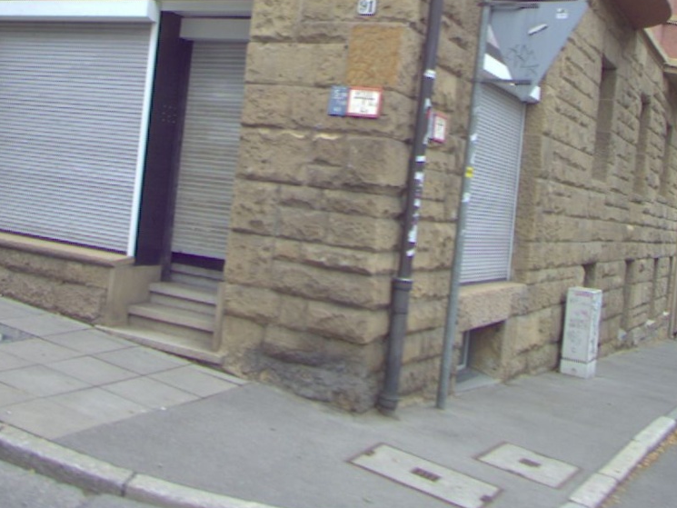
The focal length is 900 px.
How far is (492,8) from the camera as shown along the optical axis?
7135mm

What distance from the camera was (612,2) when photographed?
12.9m

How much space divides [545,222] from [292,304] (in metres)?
4.77

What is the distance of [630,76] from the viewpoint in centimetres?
1473

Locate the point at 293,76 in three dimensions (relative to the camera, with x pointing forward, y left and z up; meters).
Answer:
(6.55, 0.34, 1.26)

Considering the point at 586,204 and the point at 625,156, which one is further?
the point at 625,156

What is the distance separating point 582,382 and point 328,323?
5840 millimetres

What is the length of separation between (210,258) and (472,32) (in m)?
2.89

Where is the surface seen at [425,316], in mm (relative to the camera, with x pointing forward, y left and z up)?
(7126, -656, -459)

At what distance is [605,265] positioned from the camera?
1449 centimetres

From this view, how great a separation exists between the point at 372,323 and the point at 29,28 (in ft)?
14.1

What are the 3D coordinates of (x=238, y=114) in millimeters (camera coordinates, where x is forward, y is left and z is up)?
(7584, 861, 1148)

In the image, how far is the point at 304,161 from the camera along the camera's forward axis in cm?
649

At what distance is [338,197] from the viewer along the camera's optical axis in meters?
6.40

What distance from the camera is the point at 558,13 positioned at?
22.7ft

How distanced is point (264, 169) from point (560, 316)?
20.3ft

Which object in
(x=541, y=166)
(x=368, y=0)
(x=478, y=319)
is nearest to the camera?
(x=368, y=0)

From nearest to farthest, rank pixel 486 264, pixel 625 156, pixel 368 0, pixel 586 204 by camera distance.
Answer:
1. pixel 368 0
2. pixel 486 264
3. pixel 586 204
4. pixel 625 156

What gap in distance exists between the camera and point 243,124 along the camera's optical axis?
7.55 metres

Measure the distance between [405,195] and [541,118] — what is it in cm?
423

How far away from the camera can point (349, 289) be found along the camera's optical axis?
6.36 meters

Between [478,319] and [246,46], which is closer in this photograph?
[246,46]

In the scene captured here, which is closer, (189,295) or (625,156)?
(189,295)
